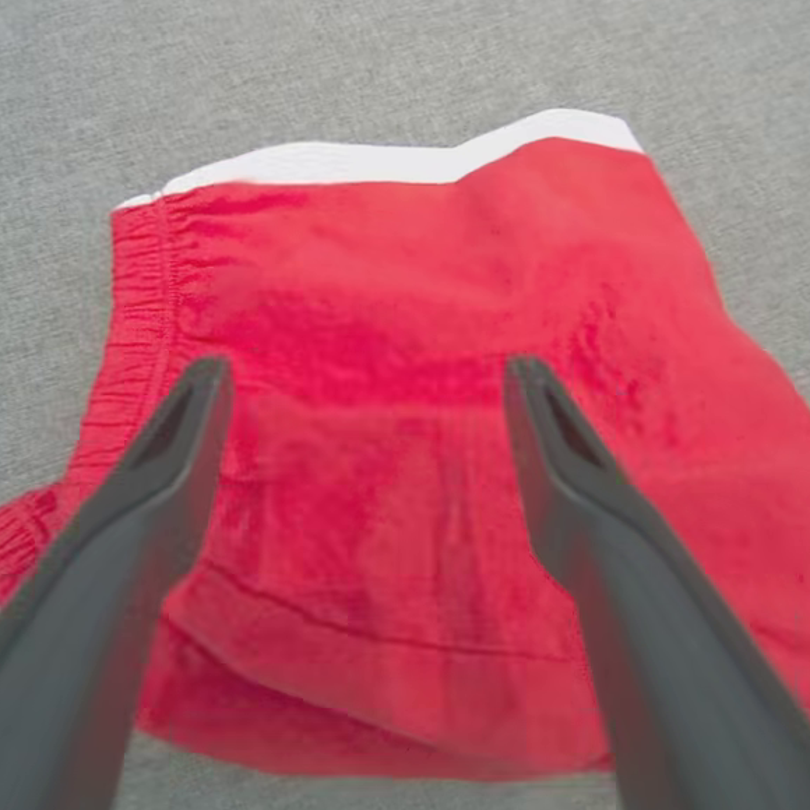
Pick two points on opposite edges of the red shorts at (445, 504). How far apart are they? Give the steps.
Physical size ≈ 18.1 cm
Endpoints: (438, 778), (455, 149)
Apparent size = √((455 - 438)² + (778 - 149)²) = 629 px
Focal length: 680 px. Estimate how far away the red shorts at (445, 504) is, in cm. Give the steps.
Distance from the camera = focal length × physical size / apparent size = 680 × 18.1 / 629 = 19.6 cm
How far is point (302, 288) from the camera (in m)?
0.184
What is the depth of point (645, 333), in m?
0.178
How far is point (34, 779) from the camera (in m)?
0.055
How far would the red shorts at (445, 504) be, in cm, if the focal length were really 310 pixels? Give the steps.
Distance from the camera = focal length × physical size / apparent size = 310 × 18.1 / 629 = 8.9 cm
